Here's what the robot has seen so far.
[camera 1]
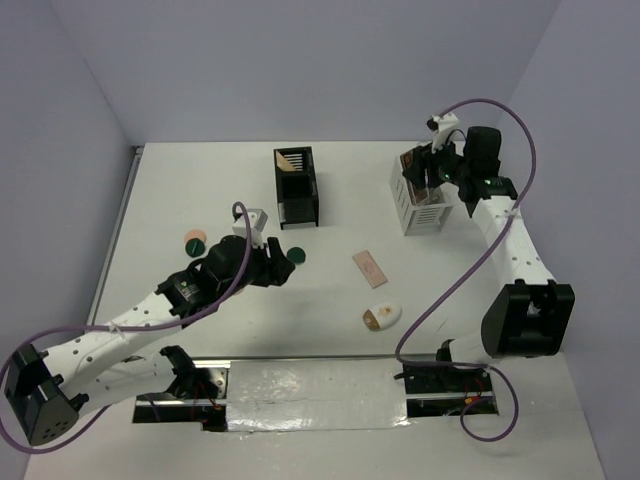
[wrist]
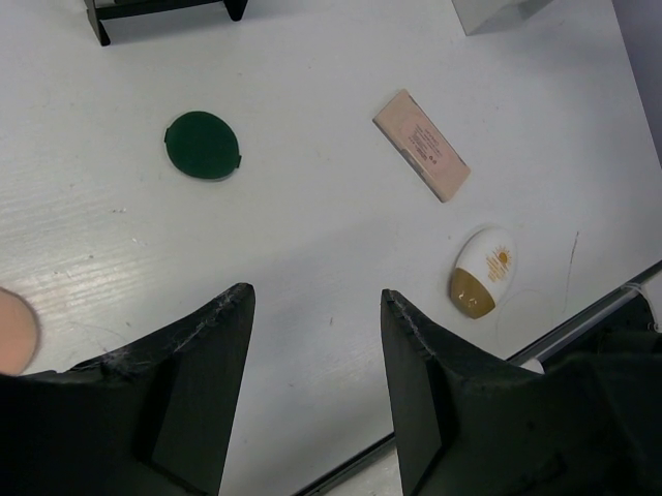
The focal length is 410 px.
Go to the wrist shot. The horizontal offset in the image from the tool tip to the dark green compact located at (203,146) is 3.5 inches to the left.
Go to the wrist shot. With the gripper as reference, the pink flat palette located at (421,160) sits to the right.
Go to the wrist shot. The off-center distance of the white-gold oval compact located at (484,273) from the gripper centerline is 5.7 inches to the right.
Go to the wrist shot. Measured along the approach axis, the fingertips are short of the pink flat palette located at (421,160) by 8.7 inches.
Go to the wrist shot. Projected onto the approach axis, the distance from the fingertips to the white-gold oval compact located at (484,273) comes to 5.5 inches.
